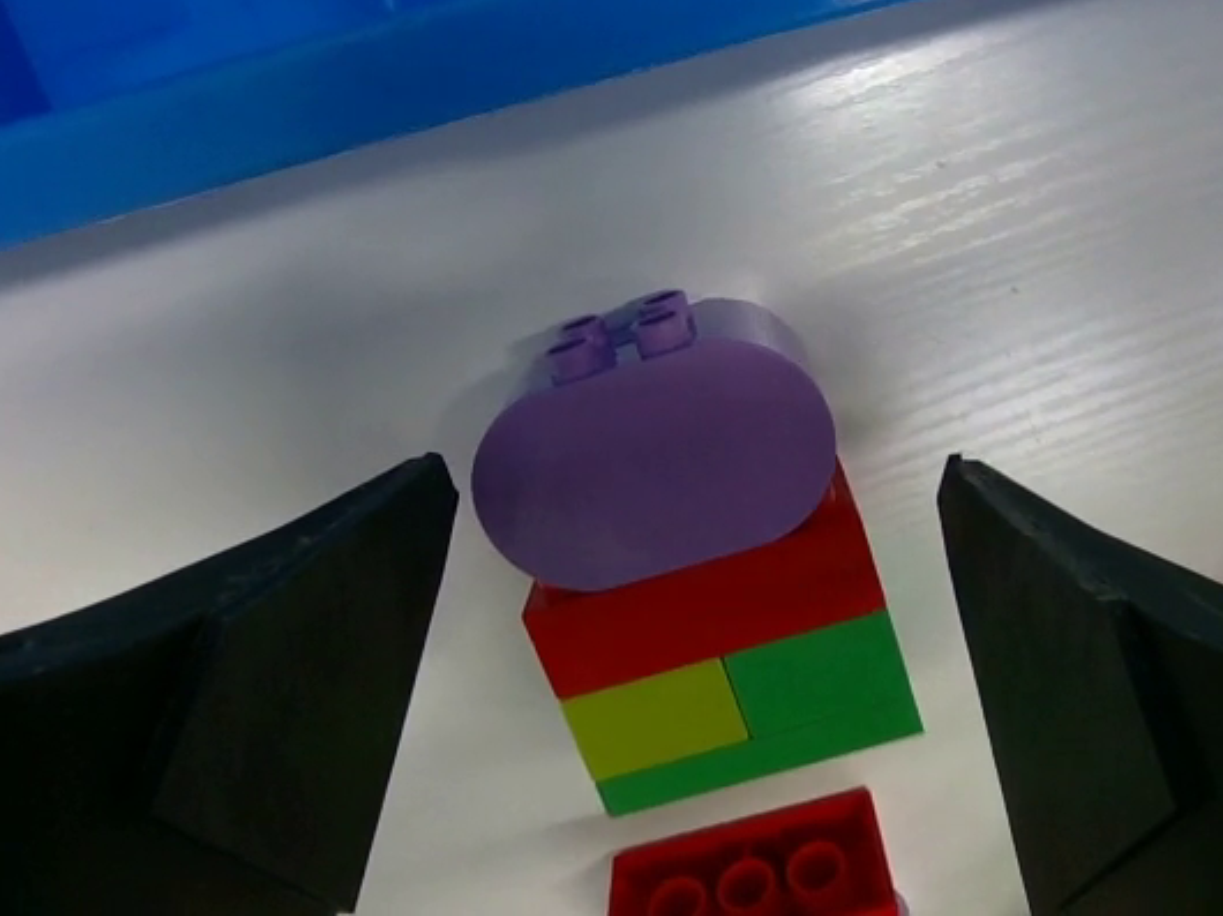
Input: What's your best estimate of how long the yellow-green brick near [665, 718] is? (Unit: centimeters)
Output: 3.1 centimeters.
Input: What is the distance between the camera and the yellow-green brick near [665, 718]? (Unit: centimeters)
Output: 16.8 centimeters.
